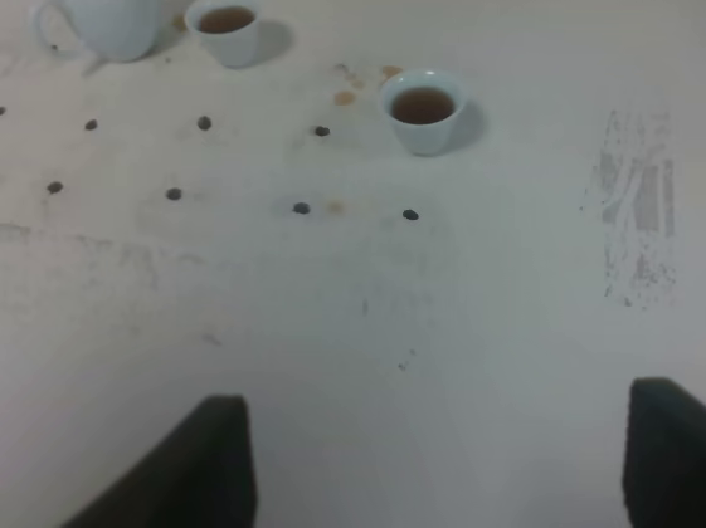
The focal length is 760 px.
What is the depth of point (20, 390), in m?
0.428
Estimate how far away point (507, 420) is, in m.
0.393
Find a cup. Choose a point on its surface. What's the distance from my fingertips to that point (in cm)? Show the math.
Where the fingertips would meet: pixel (421, 418), depth ≈ 12.0 cm
Cup: pixel (423, 138), depth ≈ 50.4 cm
Ahead = object depth − fingertip depth = 50.4 − 12.0 = 38.4 cm
Right of the fingertips ≈ 0.9 cm
Down from the fingertips ≈ -8.9 cm
Straight-line distance = √(ahead² + right² + down²) = √(38.4² + 0.9² + (-8.9)²) = 39.4 cm
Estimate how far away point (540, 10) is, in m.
0.633
